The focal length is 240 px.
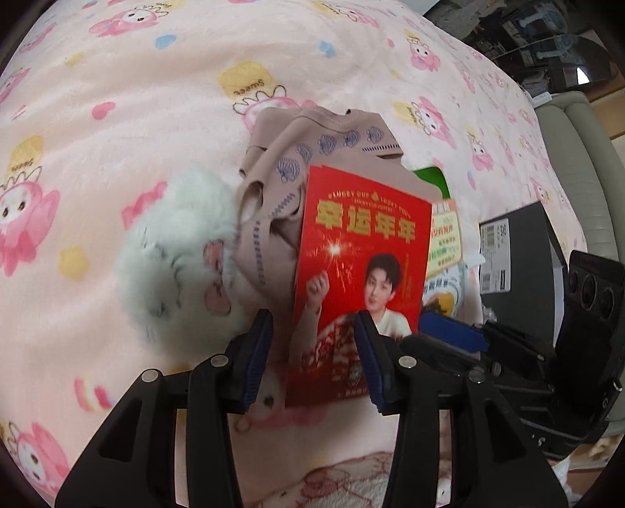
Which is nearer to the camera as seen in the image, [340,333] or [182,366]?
[182,366]

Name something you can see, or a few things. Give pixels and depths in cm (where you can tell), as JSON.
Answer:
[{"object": "fluffy toy", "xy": [176, 266], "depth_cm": 8.8}, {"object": "beige garment", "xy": [324, 145], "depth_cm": 16.3}, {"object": "red card", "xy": [359, 274], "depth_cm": 13.0}, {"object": "pink blanket", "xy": [117, 117]}]

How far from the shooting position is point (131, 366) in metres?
0.083

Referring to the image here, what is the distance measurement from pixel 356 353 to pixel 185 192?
0.123 meters

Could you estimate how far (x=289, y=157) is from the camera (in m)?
0.139

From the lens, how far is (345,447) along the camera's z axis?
0.391 feet

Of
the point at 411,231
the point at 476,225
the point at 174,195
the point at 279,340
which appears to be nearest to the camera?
the point at 174,195

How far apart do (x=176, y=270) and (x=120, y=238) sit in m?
0.040

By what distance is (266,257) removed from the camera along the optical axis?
0.389ft

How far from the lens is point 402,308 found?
141 millimetres

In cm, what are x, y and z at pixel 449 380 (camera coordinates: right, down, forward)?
(4.8, 4.4, 6.6)

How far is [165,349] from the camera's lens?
8.9 cm

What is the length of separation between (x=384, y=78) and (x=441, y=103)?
0.122 metres

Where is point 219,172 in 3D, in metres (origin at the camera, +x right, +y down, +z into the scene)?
(-0.052, -0.047, 0.125)

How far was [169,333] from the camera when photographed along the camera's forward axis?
0.087m

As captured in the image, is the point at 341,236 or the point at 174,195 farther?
the point at 341,236

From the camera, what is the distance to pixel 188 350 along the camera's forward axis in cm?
9.3

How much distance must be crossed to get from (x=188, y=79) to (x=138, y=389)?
0.595ft
